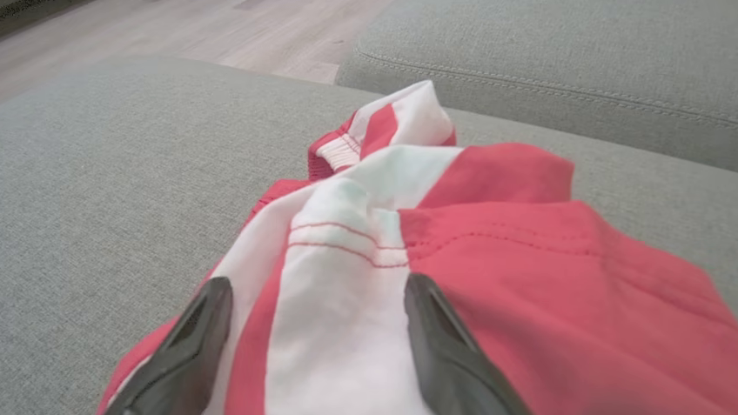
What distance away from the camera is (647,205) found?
22.8 cm

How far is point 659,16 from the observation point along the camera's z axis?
0.456 meters

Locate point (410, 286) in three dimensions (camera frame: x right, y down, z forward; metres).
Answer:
(0.009, 0.018, 0.100)

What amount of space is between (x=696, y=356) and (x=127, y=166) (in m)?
0.283

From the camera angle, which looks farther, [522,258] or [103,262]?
[103,262]

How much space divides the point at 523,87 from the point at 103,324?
403mm

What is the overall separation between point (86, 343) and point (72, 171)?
0.485 ft

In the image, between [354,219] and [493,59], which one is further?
[493,59]

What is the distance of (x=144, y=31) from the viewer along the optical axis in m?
1.565

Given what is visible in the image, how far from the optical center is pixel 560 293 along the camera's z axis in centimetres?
10.3

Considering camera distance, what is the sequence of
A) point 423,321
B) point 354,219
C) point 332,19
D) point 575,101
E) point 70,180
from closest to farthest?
1. point 423,321
2. point 354,219
3. point 70,180
4. point 575,101
5. point 332,19

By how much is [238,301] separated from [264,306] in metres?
0.010

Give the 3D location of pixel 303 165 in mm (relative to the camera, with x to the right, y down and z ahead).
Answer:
(-39, -24, 255)

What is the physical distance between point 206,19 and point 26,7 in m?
1.100

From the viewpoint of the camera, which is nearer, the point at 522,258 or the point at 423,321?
the point at 423,321

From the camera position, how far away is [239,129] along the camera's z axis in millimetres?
295

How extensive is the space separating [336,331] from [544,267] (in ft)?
0.172

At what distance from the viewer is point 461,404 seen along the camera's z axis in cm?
7.4

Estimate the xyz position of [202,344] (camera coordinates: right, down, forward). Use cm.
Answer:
(-3.3, 2.7, 8.0)

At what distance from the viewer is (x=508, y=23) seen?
0.477 meters

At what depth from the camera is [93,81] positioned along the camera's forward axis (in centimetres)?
39.3

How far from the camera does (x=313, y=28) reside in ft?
4.910

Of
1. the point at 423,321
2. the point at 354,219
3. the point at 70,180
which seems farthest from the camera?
the point at 70,180
